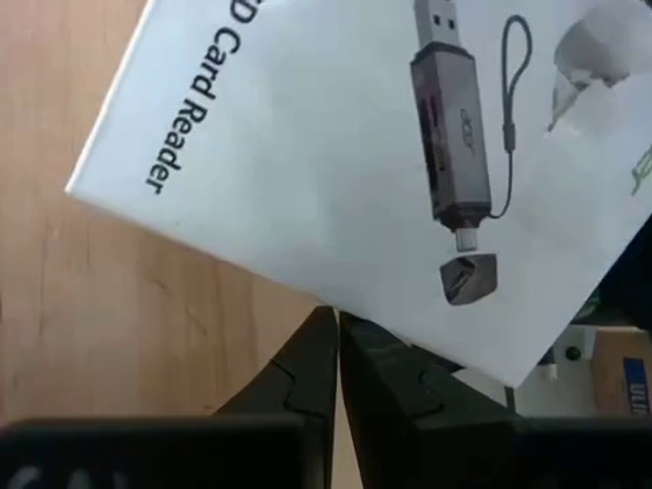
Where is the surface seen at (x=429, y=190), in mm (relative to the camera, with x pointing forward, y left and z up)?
(84, -19, 10)

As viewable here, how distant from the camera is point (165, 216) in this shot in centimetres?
7.1

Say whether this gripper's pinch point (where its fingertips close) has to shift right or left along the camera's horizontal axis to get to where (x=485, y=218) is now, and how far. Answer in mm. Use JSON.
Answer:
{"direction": "right", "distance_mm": 28}

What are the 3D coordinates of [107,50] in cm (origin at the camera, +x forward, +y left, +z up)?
(10.4, 5.3, 4.7)

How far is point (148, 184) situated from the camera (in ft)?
0.224

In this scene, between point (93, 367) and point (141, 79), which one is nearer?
point (141, 79)

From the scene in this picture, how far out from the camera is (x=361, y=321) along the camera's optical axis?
0.313 feet

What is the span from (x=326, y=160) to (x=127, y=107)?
3.3cm

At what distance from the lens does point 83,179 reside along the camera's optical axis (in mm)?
66

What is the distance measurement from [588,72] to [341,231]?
5.6cm

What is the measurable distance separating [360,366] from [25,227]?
0.073m

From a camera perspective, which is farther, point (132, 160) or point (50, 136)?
point (50, 136)

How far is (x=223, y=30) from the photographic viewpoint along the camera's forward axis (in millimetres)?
65

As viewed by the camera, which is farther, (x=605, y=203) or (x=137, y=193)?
(x=605, y=203)

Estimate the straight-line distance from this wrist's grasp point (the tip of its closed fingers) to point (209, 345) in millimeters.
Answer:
33

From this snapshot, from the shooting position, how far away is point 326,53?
0.070m

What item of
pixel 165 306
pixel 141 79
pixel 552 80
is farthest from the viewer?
pixel 165 306

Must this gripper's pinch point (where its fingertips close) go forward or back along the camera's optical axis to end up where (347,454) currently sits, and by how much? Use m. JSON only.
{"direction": "forward", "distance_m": 0.026}

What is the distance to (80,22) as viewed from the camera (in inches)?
3.96

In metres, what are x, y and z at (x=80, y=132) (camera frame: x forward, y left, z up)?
(0.097, 0.056, 0.026)

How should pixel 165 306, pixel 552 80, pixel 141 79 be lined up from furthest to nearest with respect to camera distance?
pixel 165 306, pixel 552 80, pixel 141 79

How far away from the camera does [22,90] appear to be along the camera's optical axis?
0.295 feet

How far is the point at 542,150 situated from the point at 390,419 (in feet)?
0.192

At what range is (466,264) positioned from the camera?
3.62 inches

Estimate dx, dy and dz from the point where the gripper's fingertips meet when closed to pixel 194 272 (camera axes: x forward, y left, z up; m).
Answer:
(0.000, 0.037, 0.013)

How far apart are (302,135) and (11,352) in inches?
2.76

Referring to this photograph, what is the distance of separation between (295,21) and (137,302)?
2.75 inches
